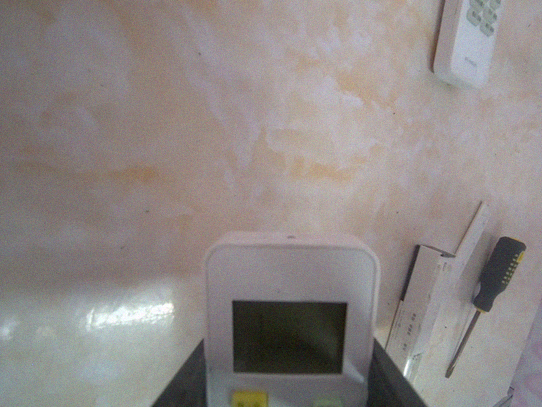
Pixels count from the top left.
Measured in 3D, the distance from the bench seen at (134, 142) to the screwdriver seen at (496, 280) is 15.5 inches.
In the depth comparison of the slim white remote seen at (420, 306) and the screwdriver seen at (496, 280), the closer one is the slim white remote.
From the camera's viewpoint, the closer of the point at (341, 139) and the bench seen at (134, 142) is the bench seen at (134, 142).
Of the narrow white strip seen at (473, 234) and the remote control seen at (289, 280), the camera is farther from the narrow white strip.
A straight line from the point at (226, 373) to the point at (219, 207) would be 2.7 inches long.
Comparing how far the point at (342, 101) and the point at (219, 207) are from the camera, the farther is the point at (342, 101).
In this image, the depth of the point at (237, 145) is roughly 4.9 inches.
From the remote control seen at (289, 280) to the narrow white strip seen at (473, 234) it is 11.6 inches.
